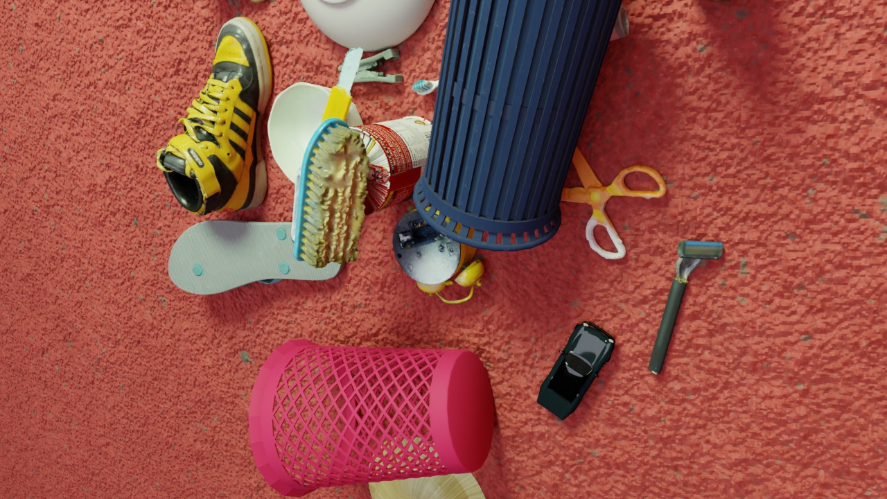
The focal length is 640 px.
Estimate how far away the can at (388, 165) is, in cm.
65.1
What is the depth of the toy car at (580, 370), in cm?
65.3
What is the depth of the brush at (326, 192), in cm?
59.0
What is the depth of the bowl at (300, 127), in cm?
71.6
